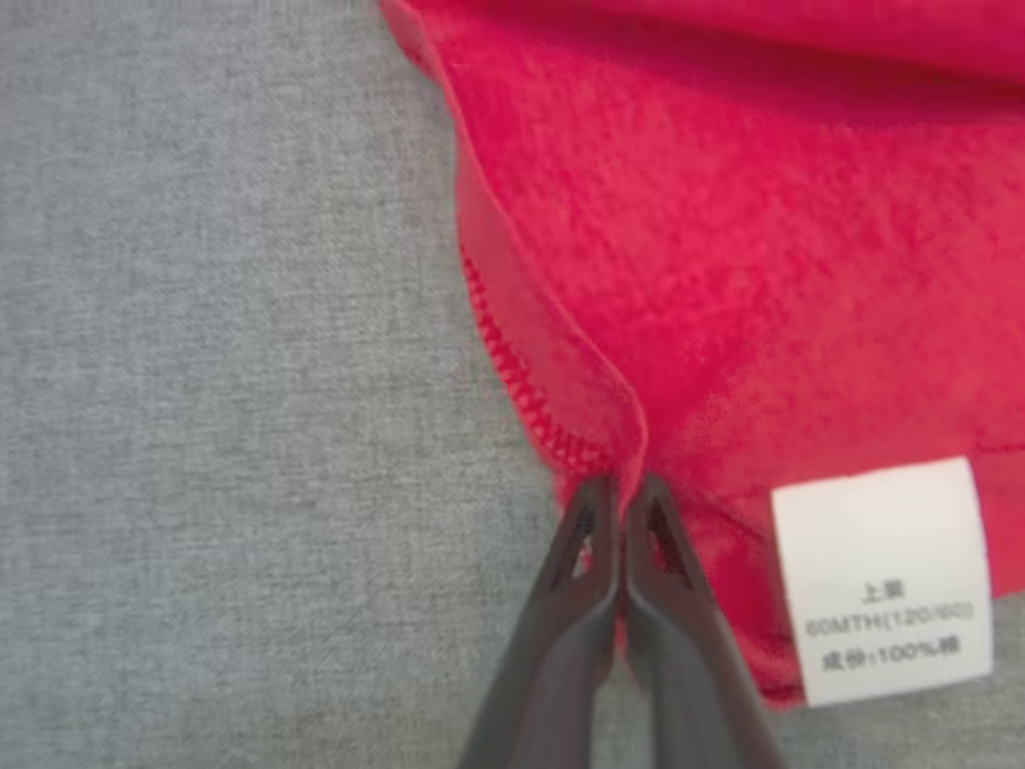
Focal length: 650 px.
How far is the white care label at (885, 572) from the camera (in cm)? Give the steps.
Real size ≈ 3.0 cm
Edges: (869, 473), (905, 690)
Apparent size = √((905 - 869)² + (690 - 473)²) = 220 px
Distance from the camera = focal length · real size / apparent size = 650 · 3.0 / 220 = 8.9 cm
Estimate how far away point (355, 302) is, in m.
0.113
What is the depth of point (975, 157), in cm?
9.9
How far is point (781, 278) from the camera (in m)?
0.105
